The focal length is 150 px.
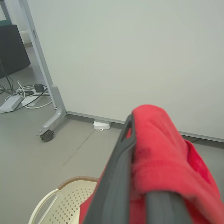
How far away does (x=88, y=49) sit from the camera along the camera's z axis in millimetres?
646

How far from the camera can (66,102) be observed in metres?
0.894

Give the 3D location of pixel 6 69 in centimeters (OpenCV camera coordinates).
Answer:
(-106.3, -43.0, 170.4)

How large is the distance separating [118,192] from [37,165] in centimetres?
78.7

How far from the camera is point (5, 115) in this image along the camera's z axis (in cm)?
112.1

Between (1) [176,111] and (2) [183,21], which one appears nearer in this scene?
(2) [183,21]

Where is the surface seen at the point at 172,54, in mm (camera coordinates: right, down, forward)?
(210, -206, 508)

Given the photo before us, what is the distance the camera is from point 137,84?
64.1cm

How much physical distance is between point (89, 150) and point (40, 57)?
50.2cm

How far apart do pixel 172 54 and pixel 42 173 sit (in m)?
0.715

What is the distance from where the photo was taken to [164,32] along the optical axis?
0.482 metres

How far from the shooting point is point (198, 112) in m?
0.585

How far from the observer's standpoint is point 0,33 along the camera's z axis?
5.052 feet

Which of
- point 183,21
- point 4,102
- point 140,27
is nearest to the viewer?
point 183,21

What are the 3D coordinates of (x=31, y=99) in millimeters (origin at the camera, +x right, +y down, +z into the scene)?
(-579, -88, 1213)

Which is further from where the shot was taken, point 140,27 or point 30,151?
point 30,151

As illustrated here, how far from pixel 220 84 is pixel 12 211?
875 millimetres

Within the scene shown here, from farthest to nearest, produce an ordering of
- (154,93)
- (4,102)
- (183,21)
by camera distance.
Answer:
(4,102) → (154,93) → (183,21)

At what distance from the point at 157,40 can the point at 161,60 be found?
0.234 feet

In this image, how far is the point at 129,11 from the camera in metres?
0.498

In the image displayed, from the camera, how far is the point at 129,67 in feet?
2.003

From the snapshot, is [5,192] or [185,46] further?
[5,192]

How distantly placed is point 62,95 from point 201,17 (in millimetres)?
737
